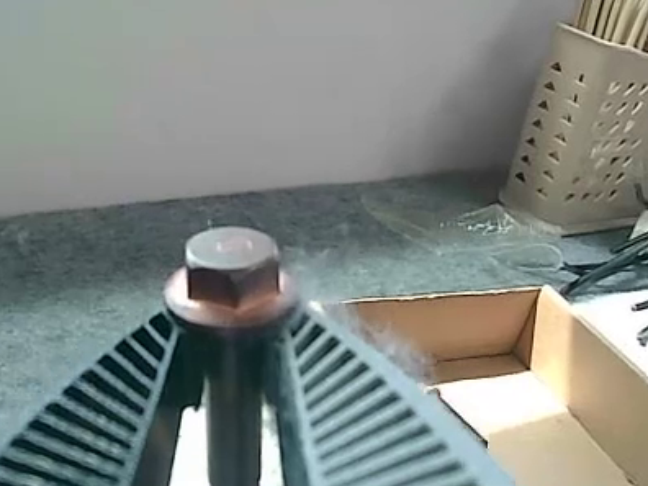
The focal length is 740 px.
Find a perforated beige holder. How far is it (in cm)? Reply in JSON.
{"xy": [619, 112], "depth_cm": 56.2}
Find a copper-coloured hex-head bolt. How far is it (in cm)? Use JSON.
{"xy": [229, 283], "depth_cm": 12.1}
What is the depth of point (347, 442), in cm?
9.5
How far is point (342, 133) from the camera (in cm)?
60.2
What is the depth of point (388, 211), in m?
0.589
